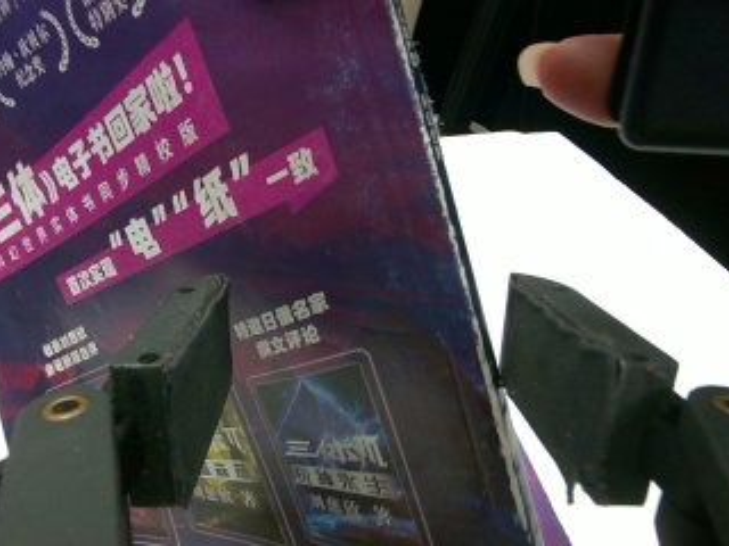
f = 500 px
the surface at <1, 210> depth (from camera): 0.156 meters
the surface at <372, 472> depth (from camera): 0.127 meters
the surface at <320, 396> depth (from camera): 0.126 meters
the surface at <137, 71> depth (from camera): 0.119 meters
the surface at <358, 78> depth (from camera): 0.099 meters
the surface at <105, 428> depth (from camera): 0.058 meters
